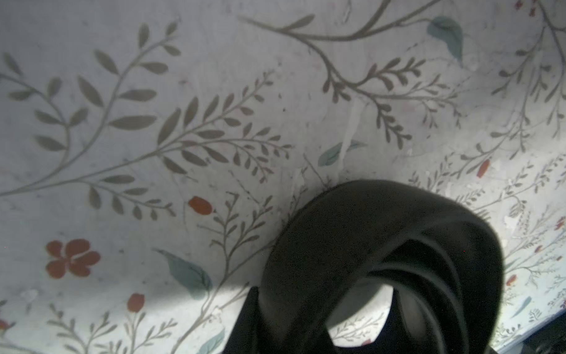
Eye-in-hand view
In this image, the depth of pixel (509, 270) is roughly 17.9 centimeters.
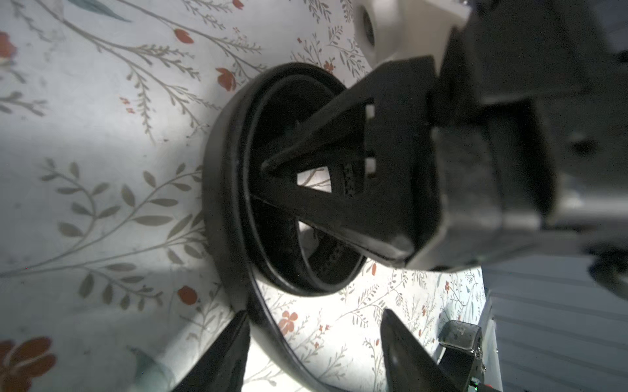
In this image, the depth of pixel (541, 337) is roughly 51.3 centimeters.
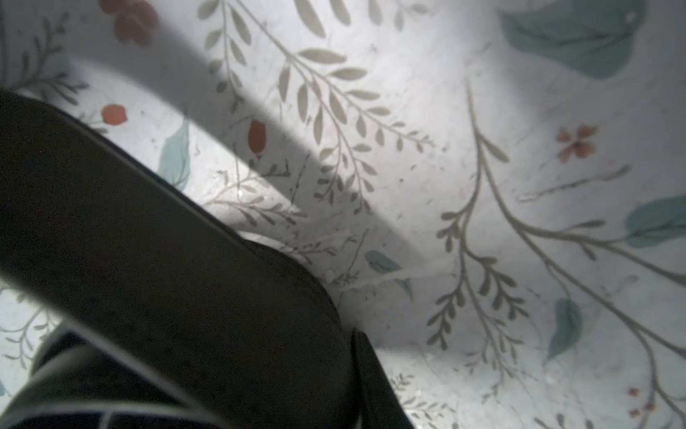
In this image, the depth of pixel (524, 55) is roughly 6.3 centimeters.
